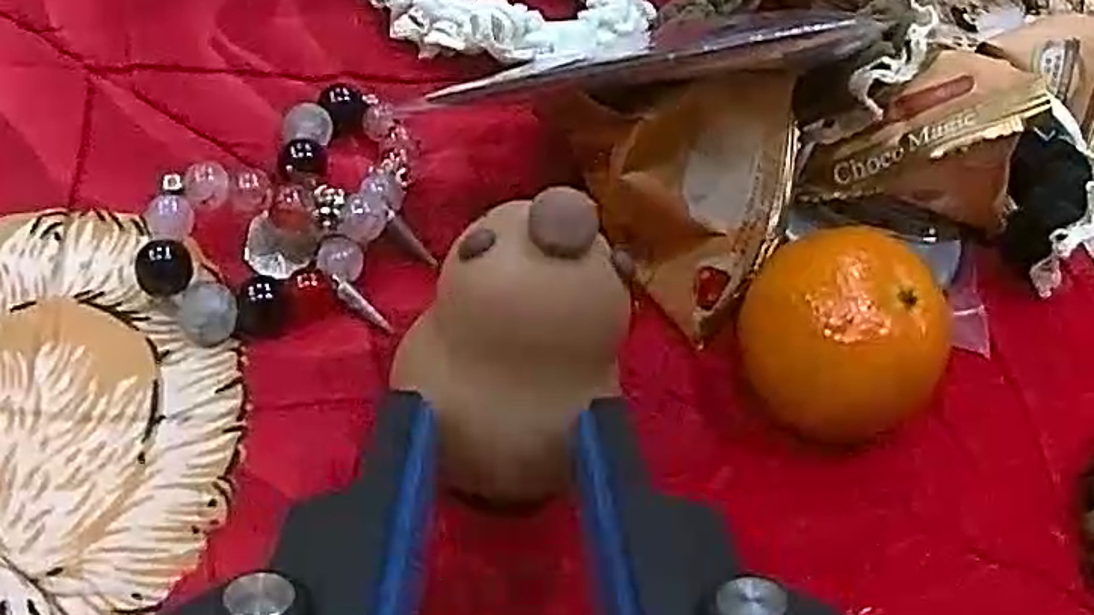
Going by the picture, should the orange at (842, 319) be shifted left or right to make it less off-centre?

left

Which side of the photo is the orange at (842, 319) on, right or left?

right

